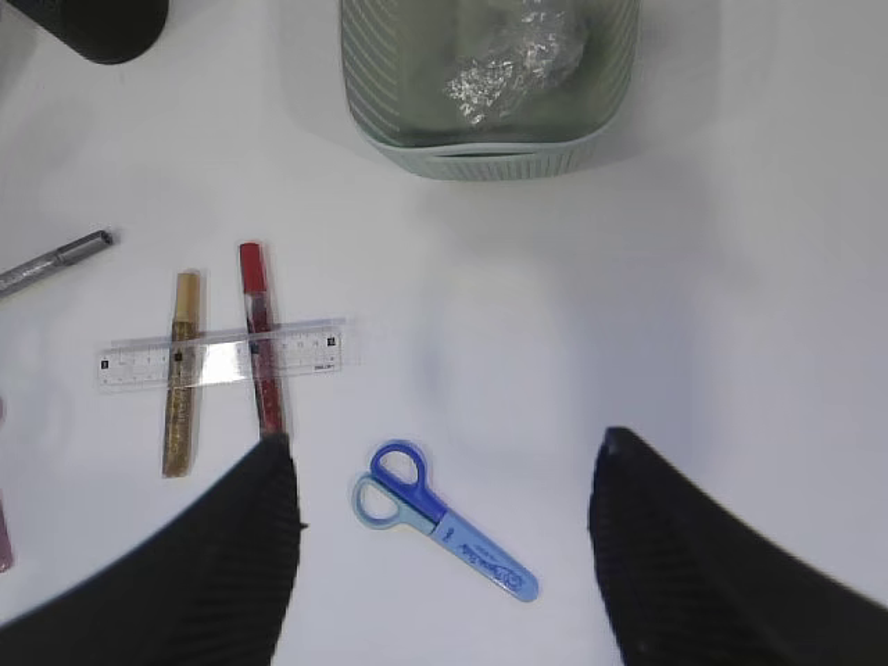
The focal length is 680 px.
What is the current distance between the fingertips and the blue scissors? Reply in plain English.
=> The gap is 30.2 centimetres.
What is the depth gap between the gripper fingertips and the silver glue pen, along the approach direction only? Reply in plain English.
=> About 34.1 centimetres, forward only.
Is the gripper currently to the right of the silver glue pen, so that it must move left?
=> yes
